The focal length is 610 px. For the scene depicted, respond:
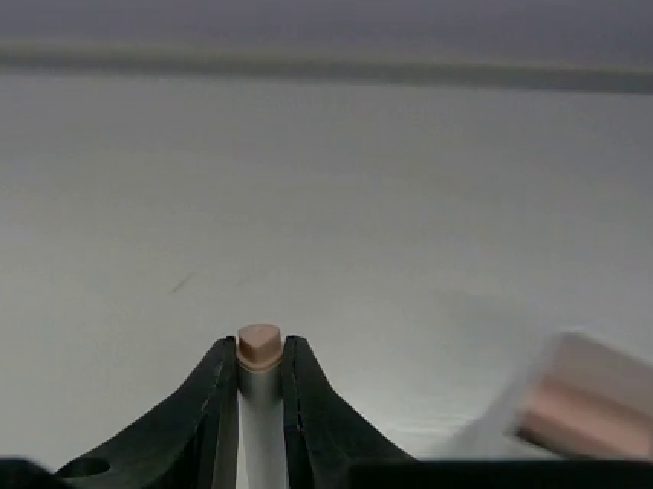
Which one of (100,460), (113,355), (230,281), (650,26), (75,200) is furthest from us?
(650,26)

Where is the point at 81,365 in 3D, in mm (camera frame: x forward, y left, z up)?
(375, 157, -78)

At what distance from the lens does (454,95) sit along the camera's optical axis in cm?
49.9

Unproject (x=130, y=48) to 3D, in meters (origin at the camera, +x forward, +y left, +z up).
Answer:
(0.534, 0.174, 0.175)

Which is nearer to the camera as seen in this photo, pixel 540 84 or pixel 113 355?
pixel 113 355

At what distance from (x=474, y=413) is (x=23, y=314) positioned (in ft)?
0.984

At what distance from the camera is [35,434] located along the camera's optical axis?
0.352 m

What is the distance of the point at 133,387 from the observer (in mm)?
368

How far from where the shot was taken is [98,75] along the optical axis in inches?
20.09

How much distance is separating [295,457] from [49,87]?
50.8 cm

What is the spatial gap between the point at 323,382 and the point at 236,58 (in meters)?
0.463

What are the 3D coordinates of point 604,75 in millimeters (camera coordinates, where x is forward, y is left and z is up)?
(519, -228, 139)

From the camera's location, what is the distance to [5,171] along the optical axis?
0.454 m

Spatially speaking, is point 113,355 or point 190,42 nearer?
point 113,355

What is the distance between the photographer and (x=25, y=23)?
52.4 centimetres

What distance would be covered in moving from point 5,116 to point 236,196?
213 mm

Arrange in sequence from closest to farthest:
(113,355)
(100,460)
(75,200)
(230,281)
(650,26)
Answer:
(100,460) → (113,355) → (230,281) → (75,200) → (650,26)

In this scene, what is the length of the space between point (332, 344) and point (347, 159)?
15.0cm

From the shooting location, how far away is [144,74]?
0.513m

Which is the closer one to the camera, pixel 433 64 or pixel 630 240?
pixel 630 240

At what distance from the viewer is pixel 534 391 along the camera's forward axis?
0.265 meters

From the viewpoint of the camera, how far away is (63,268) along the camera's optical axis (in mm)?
411

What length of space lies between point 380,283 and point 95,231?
0.206m
